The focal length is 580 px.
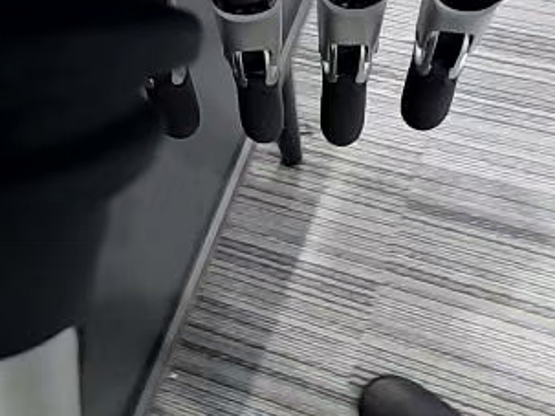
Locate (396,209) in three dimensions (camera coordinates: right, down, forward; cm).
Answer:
(12.3, 0.2, 59.6)

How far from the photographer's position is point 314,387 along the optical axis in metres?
0.536

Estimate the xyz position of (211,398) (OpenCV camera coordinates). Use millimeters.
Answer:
(-64, 186, 547)

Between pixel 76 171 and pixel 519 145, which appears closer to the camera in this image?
pixel 76 171

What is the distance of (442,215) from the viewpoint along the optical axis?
58.5cm

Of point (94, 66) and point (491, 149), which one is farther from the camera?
point (491, 149)

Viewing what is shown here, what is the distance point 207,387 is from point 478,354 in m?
0.262

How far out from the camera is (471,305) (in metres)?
0.544

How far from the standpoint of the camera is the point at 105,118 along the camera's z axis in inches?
2.48

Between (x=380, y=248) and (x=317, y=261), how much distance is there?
65 mm

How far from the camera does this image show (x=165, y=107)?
17.4 centimetres

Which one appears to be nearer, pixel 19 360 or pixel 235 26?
pixel 19 360

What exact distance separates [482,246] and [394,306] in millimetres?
107

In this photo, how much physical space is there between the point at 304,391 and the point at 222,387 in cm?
8.1

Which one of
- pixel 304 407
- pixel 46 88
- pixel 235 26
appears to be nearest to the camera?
pixel 46 88

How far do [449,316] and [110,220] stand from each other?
1.170 feet

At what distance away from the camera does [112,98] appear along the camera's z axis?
6.2 centimetres

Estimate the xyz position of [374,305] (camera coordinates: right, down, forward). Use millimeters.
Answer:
(96, 96, 559)

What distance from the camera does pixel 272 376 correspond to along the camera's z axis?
1.794 feet

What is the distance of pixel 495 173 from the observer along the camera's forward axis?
1.950 ft

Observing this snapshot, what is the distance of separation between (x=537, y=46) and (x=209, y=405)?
20.32 inches

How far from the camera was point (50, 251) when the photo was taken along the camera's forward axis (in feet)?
0.213

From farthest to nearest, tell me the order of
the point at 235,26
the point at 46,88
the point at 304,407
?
the point at 304,407
the point at 235,26
the point at 46,88
